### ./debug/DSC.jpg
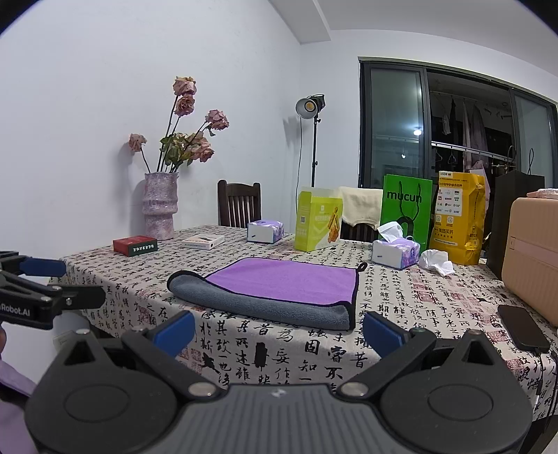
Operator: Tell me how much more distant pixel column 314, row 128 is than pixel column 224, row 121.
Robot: roughly 108.5 centimetres
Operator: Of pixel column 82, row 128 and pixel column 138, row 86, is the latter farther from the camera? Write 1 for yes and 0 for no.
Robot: 1
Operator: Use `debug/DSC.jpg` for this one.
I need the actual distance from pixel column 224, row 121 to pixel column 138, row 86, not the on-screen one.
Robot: roughly 39.2 centimetres
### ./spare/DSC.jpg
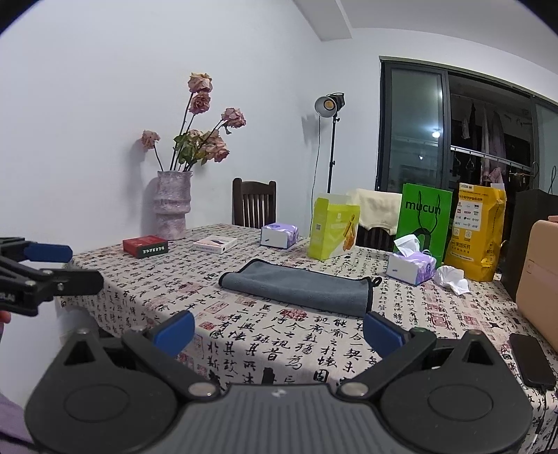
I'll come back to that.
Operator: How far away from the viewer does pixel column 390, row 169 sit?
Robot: roughly 217.5 centimetres
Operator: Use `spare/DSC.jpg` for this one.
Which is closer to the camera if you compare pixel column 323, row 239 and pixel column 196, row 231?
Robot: pixel column 323, row 239
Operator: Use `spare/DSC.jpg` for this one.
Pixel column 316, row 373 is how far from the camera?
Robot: roughly 28.9 centimetres
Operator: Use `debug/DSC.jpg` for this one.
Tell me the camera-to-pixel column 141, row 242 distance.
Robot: roughly 65.9 centimetres
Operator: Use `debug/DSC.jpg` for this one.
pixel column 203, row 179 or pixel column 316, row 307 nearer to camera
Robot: pixel column 316, row 307
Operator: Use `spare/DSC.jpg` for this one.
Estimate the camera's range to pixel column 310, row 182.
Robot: roughly 223.4 centimetres
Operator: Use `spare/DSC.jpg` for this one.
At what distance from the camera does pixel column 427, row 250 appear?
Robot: roughly 77.6 centimetres
